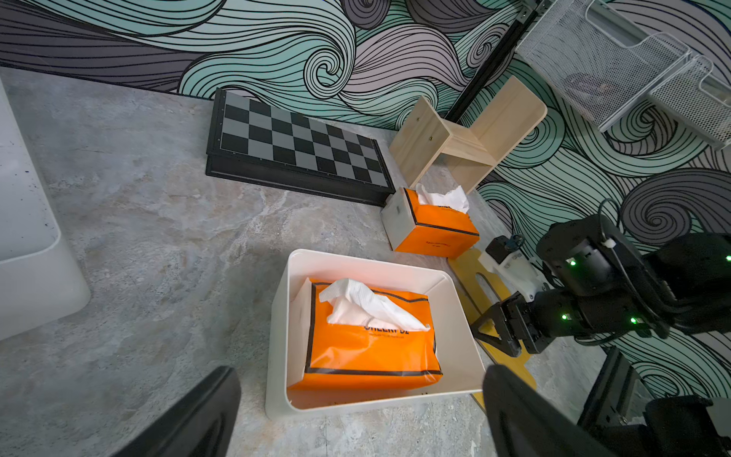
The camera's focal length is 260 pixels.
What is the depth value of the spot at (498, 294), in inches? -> Approximately 20.5 inches.
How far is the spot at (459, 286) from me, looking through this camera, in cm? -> Somewhere near 48.0 centimetres.
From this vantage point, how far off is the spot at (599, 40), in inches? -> It's about 20.4 inches away.
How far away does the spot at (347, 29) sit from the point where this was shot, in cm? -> Depth: 51.1 centimetres.
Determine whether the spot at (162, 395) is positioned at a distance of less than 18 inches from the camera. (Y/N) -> Y.
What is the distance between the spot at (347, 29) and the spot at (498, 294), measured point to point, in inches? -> Around 23.1 inches.
